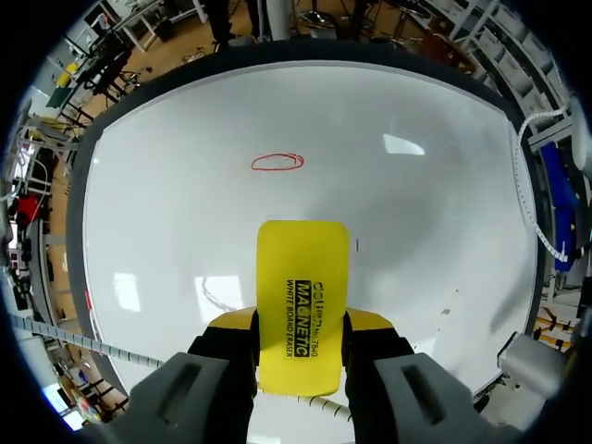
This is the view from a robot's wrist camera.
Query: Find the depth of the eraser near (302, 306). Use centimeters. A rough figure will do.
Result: 9 cm
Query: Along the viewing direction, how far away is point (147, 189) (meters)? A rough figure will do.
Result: 0.18 m
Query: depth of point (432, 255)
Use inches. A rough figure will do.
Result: 7 in
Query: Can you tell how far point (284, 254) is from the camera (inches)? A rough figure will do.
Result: 4 in
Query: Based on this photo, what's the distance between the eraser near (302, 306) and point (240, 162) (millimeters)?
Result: 153 mm
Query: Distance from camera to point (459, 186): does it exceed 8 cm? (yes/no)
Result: yes
